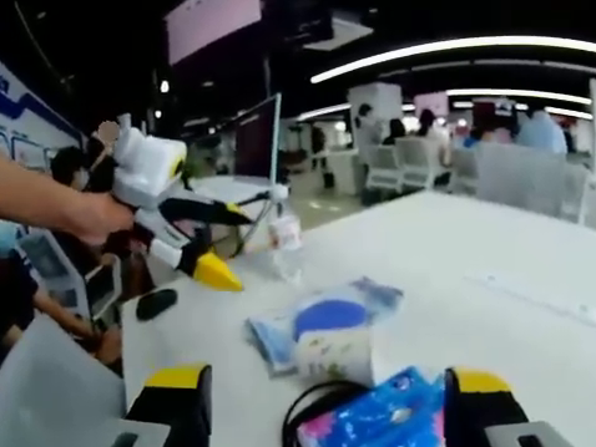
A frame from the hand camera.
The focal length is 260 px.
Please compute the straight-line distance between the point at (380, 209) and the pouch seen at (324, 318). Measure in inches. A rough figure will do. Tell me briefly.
Around 24 inches.

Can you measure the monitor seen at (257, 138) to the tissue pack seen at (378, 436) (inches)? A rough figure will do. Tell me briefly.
My estimate is 29 inches.

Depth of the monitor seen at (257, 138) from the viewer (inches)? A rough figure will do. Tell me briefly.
29 inches from the camera.

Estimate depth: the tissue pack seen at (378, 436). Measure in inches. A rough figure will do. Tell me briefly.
Approximately 6 inches.

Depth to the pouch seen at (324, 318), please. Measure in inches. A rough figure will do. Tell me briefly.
Close to 14 inches.

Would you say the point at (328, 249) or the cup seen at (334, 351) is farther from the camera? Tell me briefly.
My answer is the point at (328, 249).

